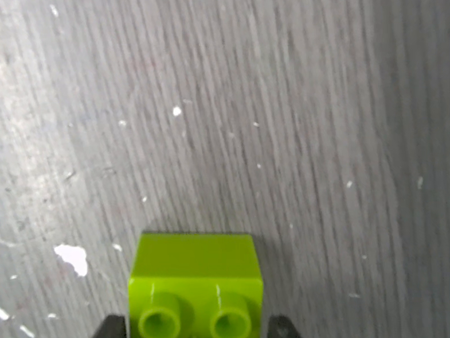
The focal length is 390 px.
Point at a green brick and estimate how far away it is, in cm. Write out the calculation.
Position in the image: (194, 287)
Edge pixels: (128, 289), (262, 291)
Span in the image = √((262 − 128)² + (291 − 289)²) = 134 px
Physical span ≈ 3.0 cm
Distance = focal length × physical span ÷ span in the image = 390 × 3.0 ÷ 134 = 8.7 cm
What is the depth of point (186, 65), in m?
0.10
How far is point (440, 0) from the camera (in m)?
0.09
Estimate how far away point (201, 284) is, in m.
0.09
